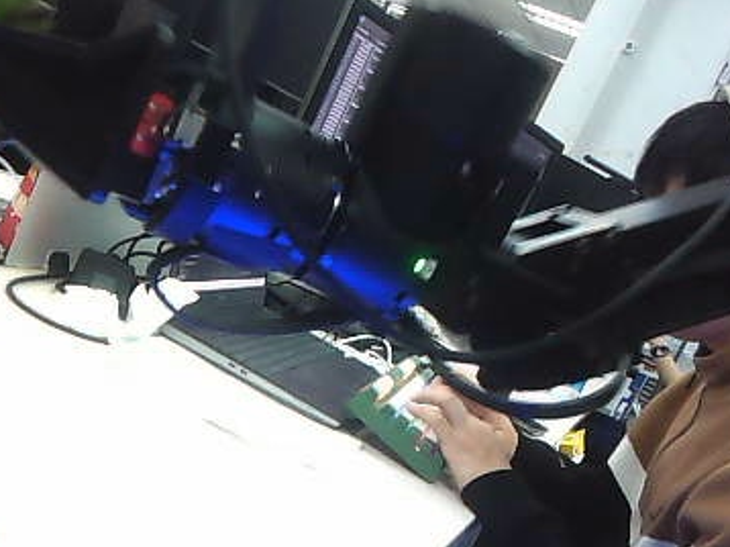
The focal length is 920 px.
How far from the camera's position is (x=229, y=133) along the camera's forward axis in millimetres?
303

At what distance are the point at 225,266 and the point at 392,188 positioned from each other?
0.859m

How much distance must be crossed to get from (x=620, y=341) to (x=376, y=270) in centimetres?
10.2

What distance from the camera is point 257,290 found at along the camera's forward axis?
56.06 inches

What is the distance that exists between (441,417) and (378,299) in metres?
0.700

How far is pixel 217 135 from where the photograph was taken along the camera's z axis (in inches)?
11.87

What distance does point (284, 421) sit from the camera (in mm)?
972

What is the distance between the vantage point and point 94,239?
1161 mm

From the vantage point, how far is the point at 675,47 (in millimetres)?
3971

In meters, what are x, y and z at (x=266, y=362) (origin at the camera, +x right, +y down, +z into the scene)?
(-0.118, 0.106, 1.096)

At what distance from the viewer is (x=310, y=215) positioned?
324 millimetres

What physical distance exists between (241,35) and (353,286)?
3.80 inches

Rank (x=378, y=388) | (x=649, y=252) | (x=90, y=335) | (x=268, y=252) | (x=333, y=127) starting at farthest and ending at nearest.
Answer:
(x=333, y=127) > (x=378, y=388) > (x=90, y=335) > (x=649, y=252) > (x=268, y=252)

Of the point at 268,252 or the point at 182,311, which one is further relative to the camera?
the point at 182,311

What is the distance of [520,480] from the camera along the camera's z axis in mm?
993

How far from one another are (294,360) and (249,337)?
6.4cm

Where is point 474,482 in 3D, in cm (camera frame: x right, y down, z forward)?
(11.5, 22.1, 98.2)

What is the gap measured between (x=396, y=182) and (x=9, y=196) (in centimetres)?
99.5

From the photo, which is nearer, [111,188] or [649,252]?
[111,188]

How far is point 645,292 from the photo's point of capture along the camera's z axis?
36.8 cm

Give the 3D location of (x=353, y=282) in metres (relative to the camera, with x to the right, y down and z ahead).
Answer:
(-0.004, 0.003, 0.340)

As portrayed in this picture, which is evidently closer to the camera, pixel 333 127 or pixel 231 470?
pixel 231 470

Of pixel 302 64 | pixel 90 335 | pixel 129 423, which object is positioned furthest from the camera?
pixel 302 64
